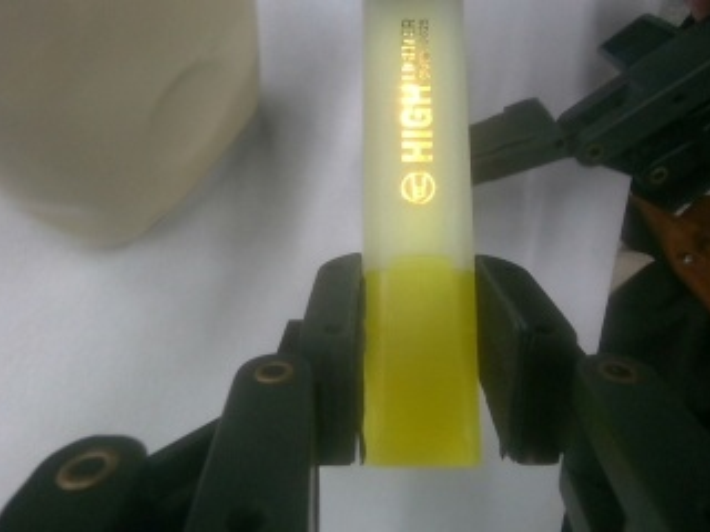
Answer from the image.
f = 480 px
In this image, the depth of the point at [107, 253] is roughly 152 millimetres.
The point at [156, 510] lies at roughly 61 millimetres from the camera.
Comparing how far the point at [262, 187] and the point at [356, 504] are from the camera, the nearer is the point at [356, 504].
The point at [63, 240] has a depth from the camera of 151 millimetres.
The estimated distance from the point at [267, 200] to the point at [105, 295] is 58 millimetres.
Relative to the camera, the point at [267, 200] sits at a depth of 164 millimetres.
